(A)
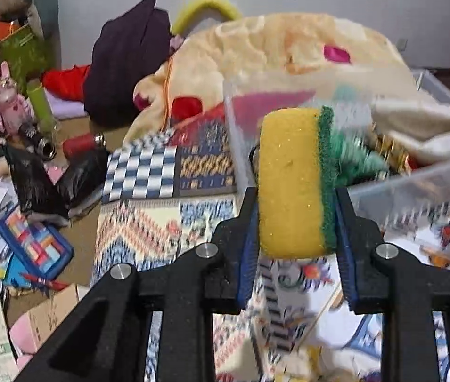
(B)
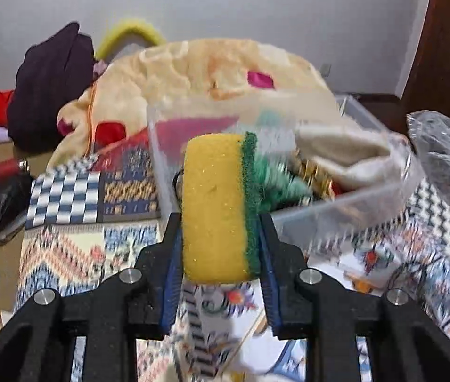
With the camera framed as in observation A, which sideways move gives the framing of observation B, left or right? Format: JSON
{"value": "right"}
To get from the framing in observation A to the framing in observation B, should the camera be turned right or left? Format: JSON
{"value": "right"}
